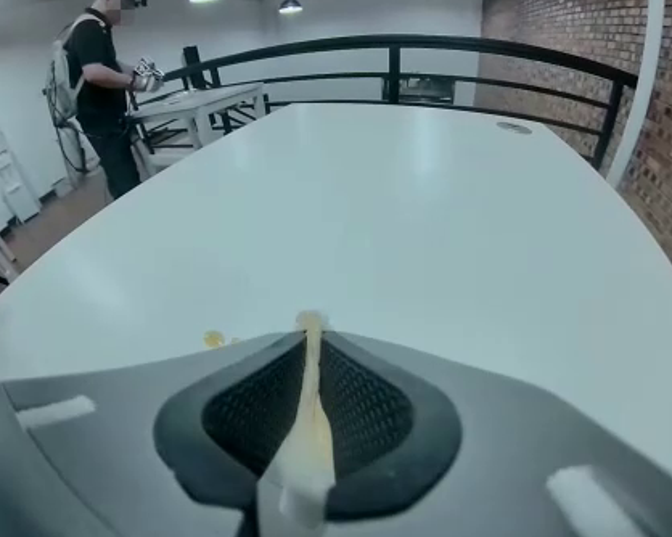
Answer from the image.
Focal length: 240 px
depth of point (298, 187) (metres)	0.21
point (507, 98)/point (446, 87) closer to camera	point (507, 98)
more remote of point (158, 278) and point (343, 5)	point (343, 5)
